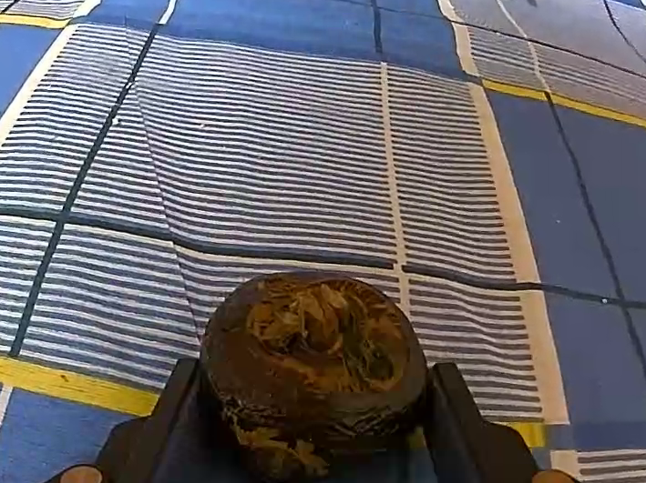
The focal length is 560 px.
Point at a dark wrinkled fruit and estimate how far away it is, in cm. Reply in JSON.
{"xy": [315, 365], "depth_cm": 10.3}
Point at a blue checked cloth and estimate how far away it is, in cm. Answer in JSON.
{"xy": [283, 101], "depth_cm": 19.7}
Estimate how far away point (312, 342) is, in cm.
10.5
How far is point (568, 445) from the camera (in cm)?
12.3
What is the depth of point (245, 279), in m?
0.144
